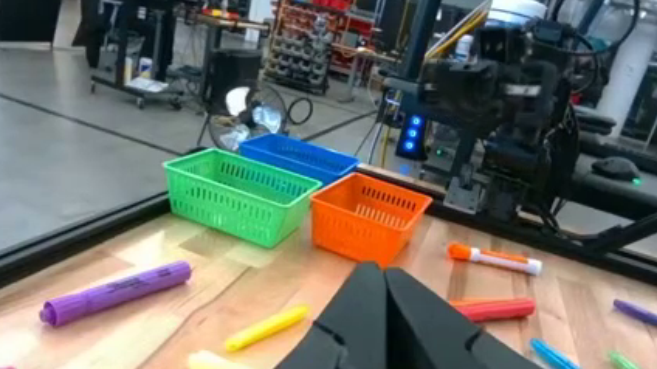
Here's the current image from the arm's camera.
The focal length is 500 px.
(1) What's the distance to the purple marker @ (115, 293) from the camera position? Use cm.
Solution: 30.7 cm
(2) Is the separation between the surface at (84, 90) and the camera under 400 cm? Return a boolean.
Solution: True
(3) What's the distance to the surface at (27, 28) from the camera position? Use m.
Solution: 3.210 m
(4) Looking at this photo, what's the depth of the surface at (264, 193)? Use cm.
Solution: 51.8 cm
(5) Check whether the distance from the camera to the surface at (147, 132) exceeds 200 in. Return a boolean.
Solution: False
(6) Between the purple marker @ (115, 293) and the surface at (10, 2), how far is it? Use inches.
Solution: 136.8 in
